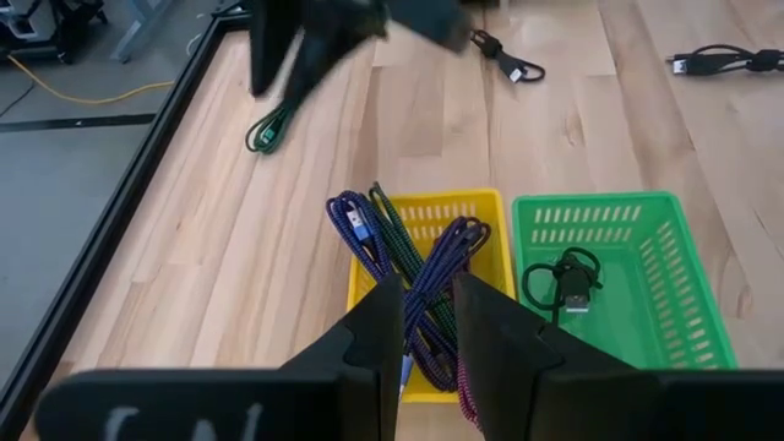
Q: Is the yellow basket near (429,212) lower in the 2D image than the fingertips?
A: No.
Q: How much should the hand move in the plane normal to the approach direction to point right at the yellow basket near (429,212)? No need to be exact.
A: Right 2 centimeters, down 5 centimeters.
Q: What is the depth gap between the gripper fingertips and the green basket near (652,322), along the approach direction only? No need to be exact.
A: Around 15 centimeters.
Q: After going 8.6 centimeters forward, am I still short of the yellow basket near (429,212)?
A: Yes.
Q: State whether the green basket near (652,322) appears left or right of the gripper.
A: Right.
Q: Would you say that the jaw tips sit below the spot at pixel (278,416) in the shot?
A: No.
